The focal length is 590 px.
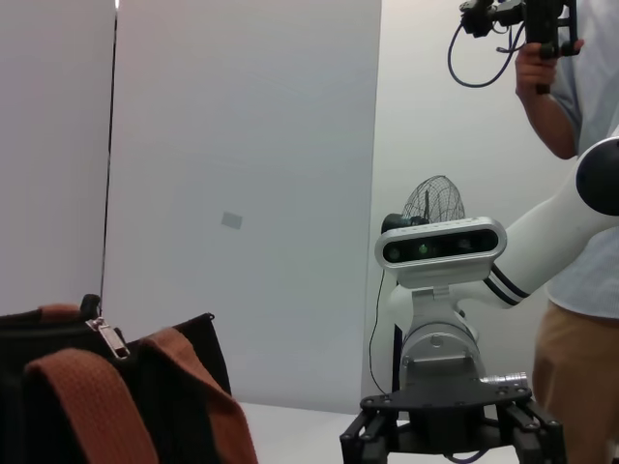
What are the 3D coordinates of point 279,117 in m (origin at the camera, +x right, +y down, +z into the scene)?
(-0.034, -0.168, 0.845)

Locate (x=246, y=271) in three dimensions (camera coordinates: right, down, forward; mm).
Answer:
(-82, 53, 851)

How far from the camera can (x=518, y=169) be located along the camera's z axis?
241.3 cm

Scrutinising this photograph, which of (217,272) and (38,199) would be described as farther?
(217,272)

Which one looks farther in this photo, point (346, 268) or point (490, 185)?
point (490, 185)

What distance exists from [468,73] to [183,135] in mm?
1864

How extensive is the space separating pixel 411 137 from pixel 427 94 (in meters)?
0.190

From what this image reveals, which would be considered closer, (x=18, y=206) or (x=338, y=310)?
(x=18, y=206)

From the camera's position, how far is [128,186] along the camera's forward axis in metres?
0.876

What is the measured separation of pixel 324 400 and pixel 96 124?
0.508m

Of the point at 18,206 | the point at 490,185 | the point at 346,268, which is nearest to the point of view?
the point at 18,206

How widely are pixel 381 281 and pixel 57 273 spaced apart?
76.48 inches

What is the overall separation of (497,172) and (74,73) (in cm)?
197.8

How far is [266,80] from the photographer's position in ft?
2.779

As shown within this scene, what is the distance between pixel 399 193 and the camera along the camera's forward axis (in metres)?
2.509

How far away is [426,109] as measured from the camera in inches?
97.81

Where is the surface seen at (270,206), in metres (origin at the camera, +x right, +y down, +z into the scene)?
(-0.047, -0.041, 0.846)

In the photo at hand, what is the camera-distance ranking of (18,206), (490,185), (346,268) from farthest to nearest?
(490,185), (346,268), (18,206)

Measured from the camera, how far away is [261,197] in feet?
2.783

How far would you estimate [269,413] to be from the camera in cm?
80.3

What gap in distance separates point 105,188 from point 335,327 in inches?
15.56

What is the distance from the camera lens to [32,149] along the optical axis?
721mm

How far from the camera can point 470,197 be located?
2.459 meters
